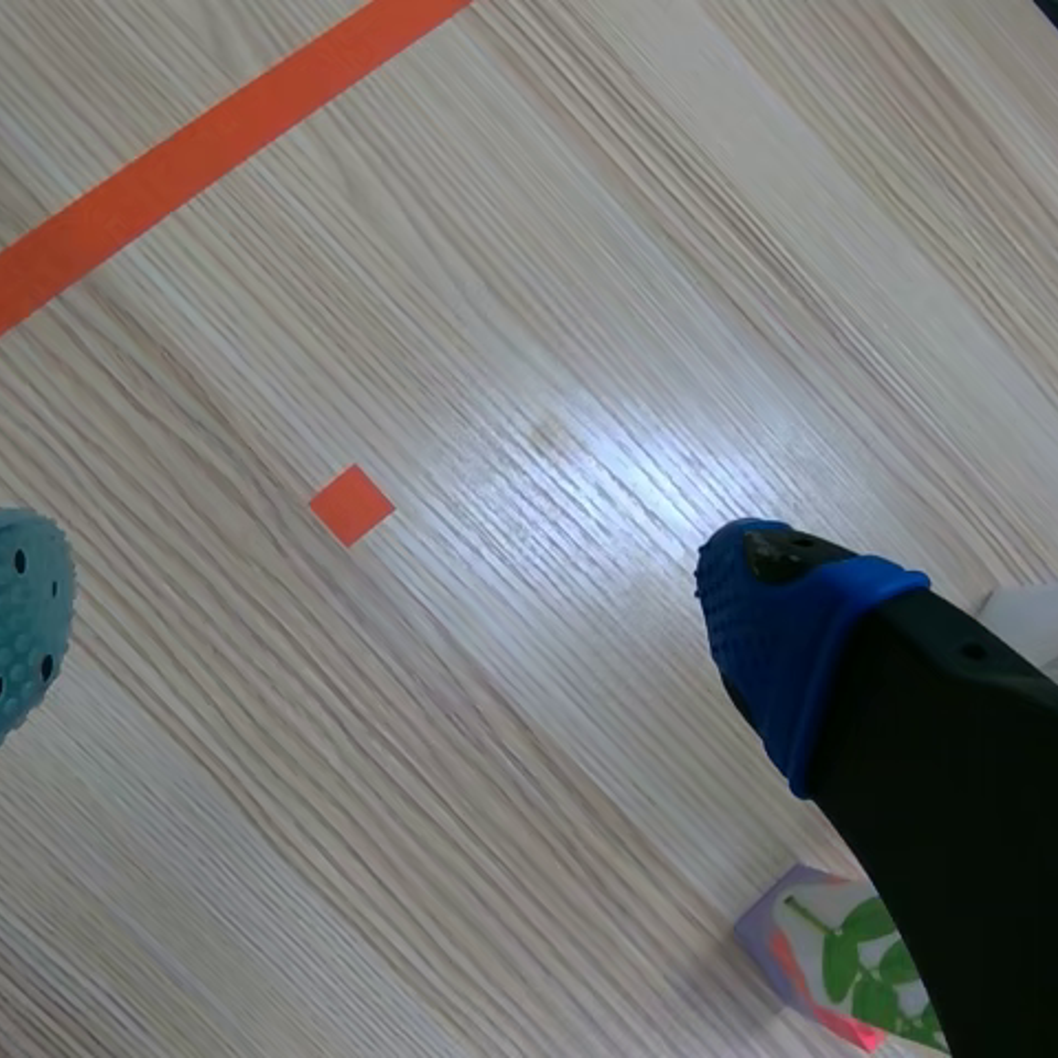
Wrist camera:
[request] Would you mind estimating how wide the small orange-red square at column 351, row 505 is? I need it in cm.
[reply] 1.9
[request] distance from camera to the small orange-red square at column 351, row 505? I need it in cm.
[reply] 27.0
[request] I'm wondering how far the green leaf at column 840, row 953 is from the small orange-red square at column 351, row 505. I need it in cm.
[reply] 19.2
